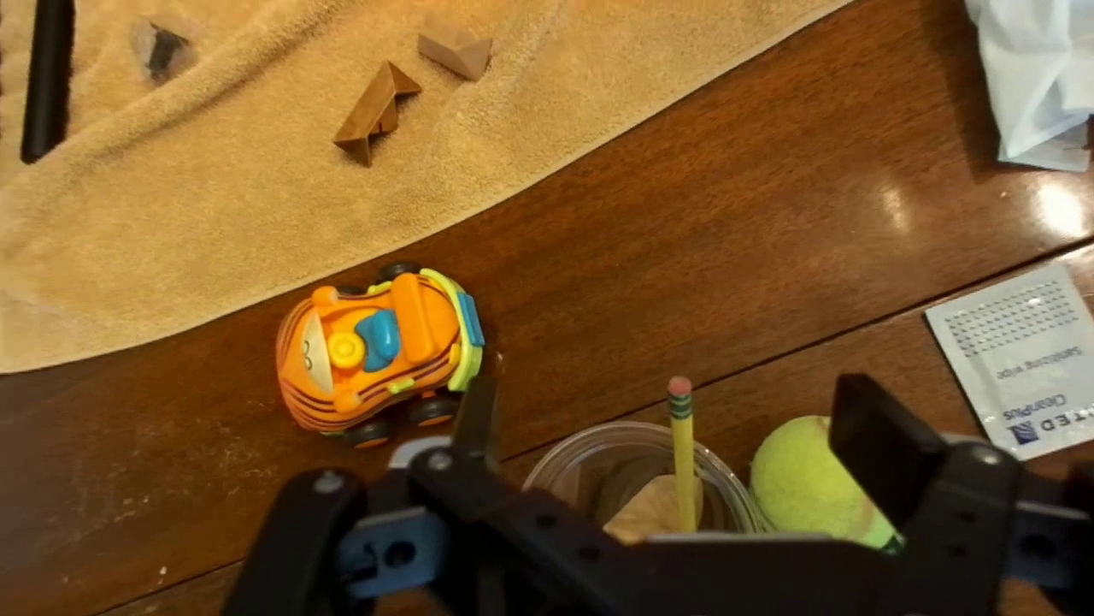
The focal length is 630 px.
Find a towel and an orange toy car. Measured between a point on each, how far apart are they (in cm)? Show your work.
Towel: at (213, 213), depth ≈ 44.6 cm
Orange toy car: at (385, 351), depth ≈ 32.8 cm
Gap across the image ≈ 17.8 cm
Depth gap = 44.6 - 32.8 = 11.8 cm
Straight-line distance = sqrt(gap across the image^2 + depth gap^2) = sqrt(17.8^2 + 11.8^2) = 21.4 cm
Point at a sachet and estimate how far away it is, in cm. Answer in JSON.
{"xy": [1020, 360], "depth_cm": 29.5}
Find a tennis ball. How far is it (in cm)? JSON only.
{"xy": [808, 479], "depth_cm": 25.5}
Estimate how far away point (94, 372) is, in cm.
46.1
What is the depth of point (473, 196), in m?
0.393
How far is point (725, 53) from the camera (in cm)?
36.2
